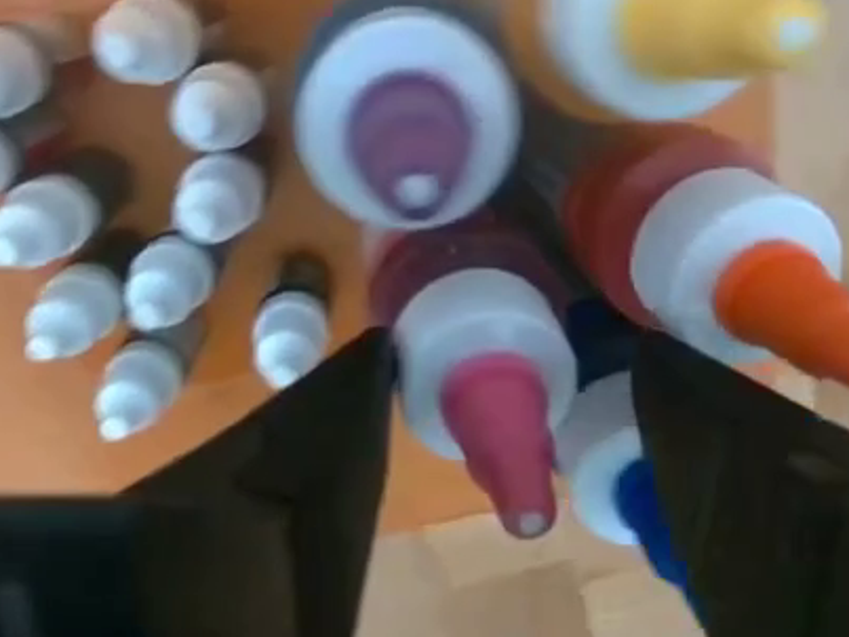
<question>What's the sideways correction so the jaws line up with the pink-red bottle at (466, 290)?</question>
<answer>left: 0.008 m</answer>
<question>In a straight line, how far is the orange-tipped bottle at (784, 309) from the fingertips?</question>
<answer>0.042 m</answer>
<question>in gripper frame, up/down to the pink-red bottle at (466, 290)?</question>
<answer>up: 0.016 m</answer>
